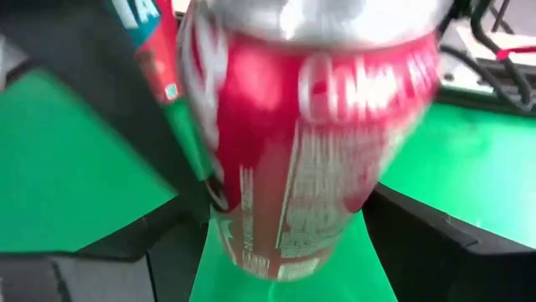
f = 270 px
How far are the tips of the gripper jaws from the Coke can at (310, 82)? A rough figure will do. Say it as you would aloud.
seven centimetres
